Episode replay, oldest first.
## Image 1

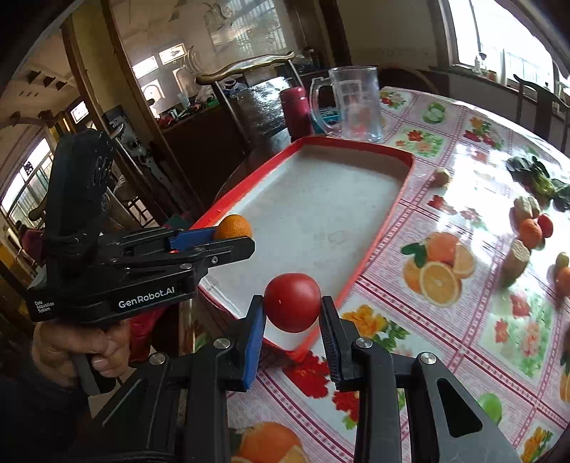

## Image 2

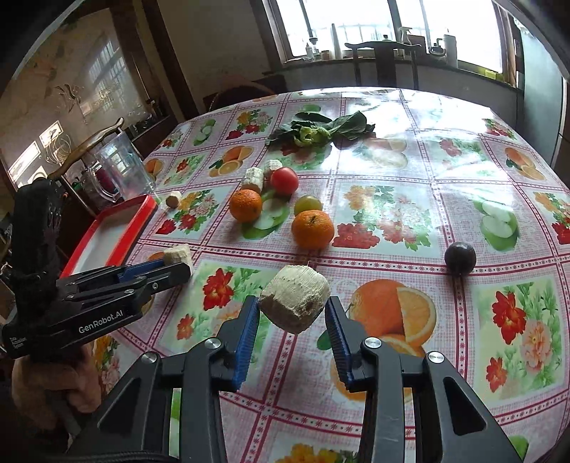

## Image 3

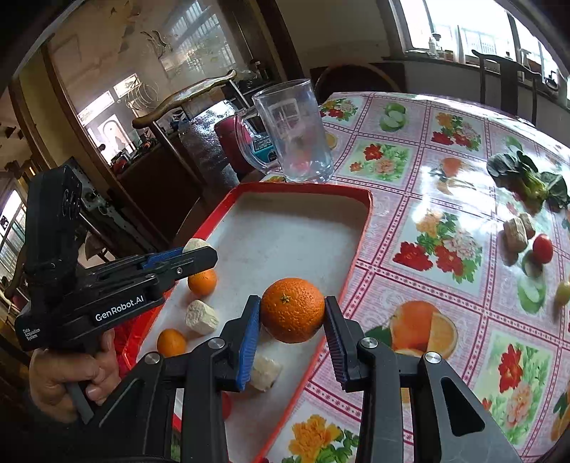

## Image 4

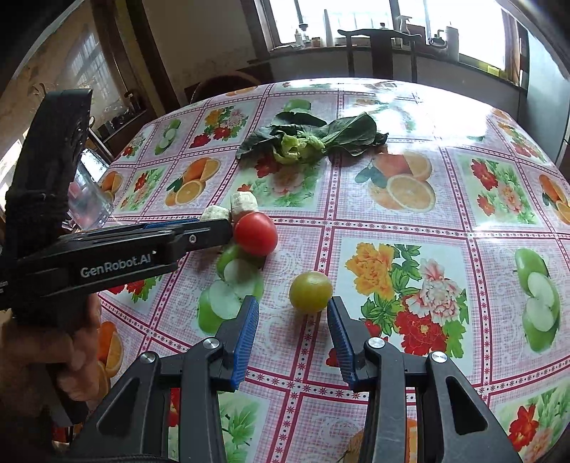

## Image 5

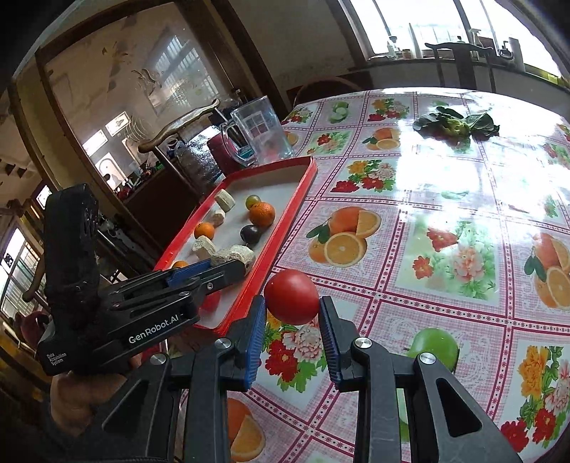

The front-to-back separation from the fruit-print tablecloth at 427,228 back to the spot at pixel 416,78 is 799 mm.
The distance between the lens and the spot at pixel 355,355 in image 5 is 73 mm.
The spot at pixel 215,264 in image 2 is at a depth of 207 mm.
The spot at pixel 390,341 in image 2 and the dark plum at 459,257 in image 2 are 82 mm apart.
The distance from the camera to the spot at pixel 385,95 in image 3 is 350 mm.
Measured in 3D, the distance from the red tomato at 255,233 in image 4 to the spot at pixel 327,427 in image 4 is 135 mm.
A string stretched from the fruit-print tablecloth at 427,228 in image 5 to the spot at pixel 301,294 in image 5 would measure 163 mm.
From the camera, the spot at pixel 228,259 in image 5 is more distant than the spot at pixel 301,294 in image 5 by 121 mm.
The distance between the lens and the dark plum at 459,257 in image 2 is 129 mm.
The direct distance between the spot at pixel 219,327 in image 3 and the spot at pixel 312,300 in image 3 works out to 142 mm.
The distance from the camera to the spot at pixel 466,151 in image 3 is 245 mm.
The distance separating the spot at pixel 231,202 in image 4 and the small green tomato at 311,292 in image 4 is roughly 111 mm.
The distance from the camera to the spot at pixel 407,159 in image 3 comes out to 287 mm.
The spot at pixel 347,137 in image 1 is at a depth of 349 mm.
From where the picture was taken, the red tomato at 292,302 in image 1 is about 107 mm away.
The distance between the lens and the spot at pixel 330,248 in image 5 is 233 mm.
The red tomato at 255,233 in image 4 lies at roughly 155 mm from the camera.
